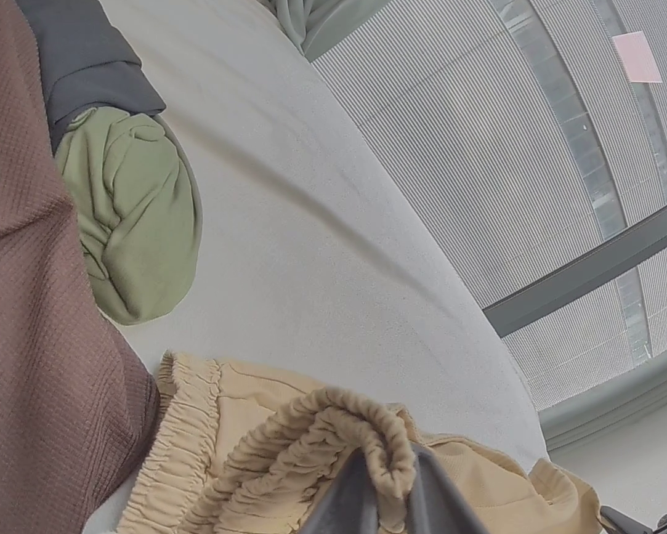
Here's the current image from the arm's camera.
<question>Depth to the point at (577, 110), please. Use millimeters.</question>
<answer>Roughly 923 millimeters.</answer>
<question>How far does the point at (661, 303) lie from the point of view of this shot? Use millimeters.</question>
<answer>I'd estimate 1055 millimeters.</answer>
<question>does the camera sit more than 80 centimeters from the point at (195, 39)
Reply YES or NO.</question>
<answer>NO.</answer>
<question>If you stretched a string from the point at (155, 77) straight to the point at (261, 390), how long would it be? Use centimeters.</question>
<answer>Approximately 29.2 centimeters.</answer>
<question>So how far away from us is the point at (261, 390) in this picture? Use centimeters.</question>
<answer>I'd estimate 19.3 centimeters.</answer>
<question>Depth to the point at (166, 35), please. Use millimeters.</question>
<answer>Approximately 312 millimeters.</answer>
